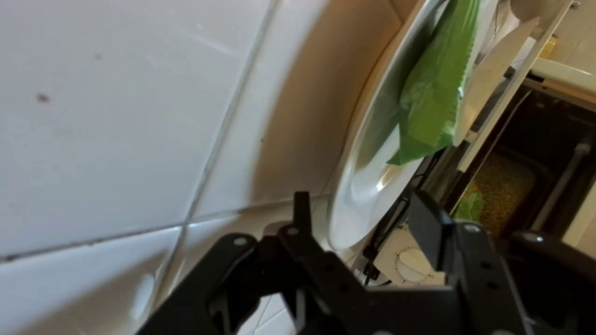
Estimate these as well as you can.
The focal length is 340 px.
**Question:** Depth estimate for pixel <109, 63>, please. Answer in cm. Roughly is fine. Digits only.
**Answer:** 7

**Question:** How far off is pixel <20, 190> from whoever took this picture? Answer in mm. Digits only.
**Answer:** 70

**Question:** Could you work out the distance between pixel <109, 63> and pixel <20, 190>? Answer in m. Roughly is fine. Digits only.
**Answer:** 0.03

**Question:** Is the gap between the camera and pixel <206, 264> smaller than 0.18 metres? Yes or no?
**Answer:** yes

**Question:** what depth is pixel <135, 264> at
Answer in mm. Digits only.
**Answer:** 109

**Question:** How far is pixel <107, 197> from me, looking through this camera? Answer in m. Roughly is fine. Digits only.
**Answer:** 0.09

